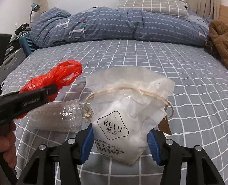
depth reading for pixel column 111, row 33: 61.6 centimeters
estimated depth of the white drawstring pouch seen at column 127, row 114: 9.8 centimeters
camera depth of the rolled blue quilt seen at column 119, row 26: 57.1 centimeters
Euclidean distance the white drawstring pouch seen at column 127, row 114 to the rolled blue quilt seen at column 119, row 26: 64.9 centimeters
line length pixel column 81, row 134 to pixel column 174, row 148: 7.8 centimeters
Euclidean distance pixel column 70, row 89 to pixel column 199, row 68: 52.8 centimeters
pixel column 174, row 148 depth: 5.9 centimeters
